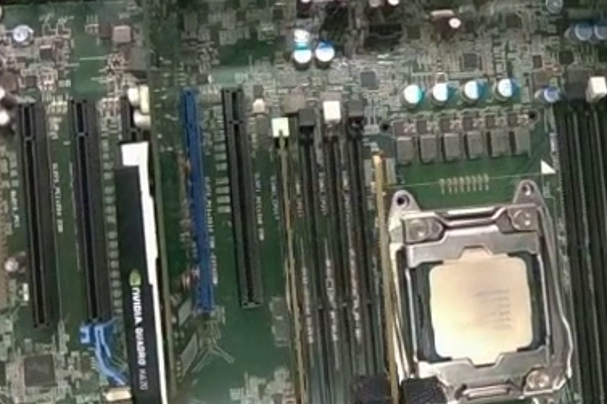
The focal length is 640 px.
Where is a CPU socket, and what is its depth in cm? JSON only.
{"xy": [482, 325], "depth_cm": 26.9}
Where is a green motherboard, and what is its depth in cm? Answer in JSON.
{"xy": [285, 152], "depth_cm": 25.1}
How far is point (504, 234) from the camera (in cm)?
27.4
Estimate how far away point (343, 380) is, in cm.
26.7
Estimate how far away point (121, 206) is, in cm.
19.6
